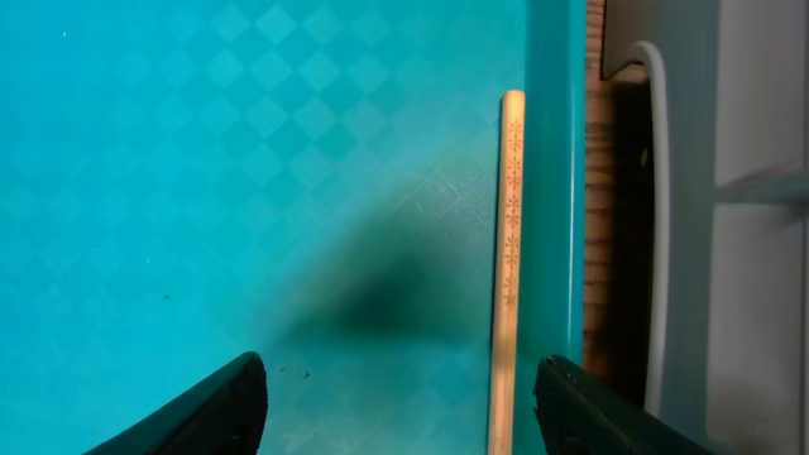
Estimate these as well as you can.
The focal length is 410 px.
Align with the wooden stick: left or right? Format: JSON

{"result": "right"}

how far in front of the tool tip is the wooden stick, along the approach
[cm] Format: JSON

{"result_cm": 5.2}

